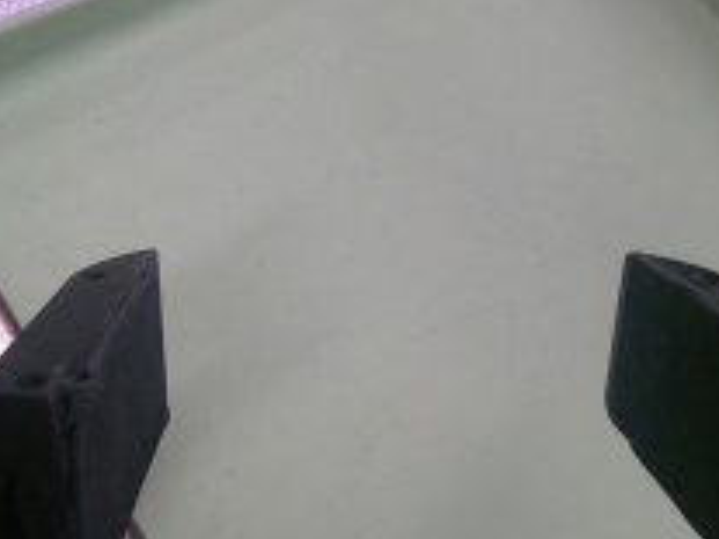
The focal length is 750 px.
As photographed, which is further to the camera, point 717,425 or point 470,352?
point 470,352

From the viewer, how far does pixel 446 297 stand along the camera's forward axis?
183 millimetres

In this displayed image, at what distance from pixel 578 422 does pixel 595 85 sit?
13.2 centimetres

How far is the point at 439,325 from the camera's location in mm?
178

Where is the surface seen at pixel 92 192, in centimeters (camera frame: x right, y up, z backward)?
(-5.5, 1.6, -15.1)

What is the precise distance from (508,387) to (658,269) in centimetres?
8.6

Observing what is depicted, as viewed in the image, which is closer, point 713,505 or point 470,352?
point 713,505

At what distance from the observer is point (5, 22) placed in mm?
148

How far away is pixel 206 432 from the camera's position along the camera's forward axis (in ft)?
0.450

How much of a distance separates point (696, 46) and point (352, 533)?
264 mm

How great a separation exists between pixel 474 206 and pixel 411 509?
0.284 ft

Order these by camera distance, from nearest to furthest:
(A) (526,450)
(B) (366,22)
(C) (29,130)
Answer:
(C) (29,130) < (A) (526,450) < (B) (366,22)

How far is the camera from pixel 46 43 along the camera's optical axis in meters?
0.157

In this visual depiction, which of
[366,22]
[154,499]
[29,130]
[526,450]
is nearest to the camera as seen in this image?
[154,499]

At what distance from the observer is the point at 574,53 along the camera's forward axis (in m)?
0.269

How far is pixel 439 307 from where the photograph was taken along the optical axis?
0.592 ft

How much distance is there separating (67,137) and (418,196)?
0.087 meters

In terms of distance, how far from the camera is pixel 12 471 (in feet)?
0.225

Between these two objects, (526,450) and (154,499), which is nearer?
(154,499)

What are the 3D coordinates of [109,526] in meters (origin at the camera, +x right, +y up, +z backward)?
(-0.027, -0.028, -0.078)

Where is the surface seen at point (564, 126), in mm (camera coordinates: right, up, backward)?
(64, 45, -244)

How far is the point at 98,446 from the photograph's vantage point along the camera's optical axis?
7.4 cm

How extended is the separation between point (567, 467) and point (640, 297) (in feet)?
0.283
